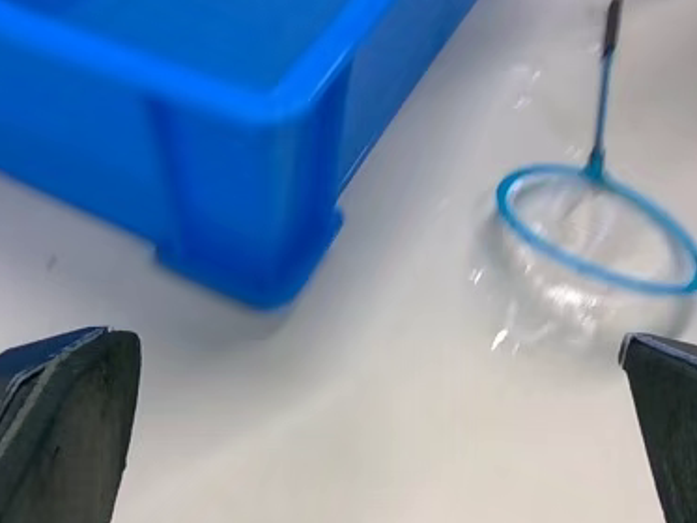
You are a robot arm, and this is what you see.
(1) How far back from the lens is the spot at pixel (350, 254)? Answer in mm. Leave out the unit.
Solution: 239
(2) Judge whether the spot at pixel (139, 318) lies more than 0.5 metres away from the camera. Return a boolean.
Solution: False
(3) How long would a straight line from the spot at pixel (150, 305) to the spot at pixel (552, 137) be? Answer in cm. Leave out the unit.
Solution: 15.8
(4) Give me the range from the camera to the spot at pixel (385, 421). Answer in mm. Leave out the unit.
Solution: 203
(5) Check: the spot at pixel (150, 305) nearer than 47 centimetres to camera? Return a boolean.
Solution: True
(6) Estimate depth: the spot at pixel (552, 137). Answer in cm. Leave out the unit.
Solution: 27.8
